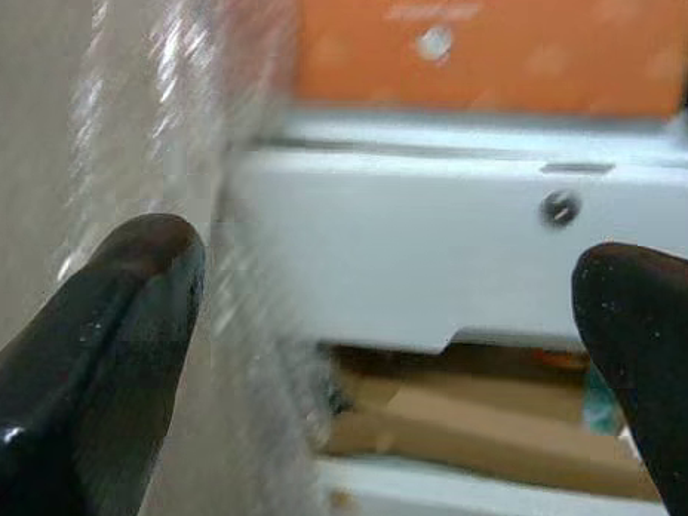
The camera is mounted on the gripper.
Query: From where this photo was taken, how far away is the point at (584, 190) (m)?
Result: 0.332 metres
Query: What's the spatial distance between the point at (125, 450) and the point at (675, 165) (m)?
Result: 0.333 metres
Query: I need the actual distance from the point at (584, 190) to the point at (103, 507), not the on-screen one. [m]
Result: 0.316 metres
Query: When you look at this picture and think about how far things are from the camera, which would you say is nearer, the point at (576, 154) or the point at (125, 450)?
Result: the point at (125, 450)
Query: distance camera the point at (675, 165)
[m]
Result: 0.322 metres
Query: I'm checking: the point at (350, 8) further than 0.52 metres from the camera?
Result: no
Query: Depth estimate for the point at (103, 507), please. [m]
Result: 0.068 metres
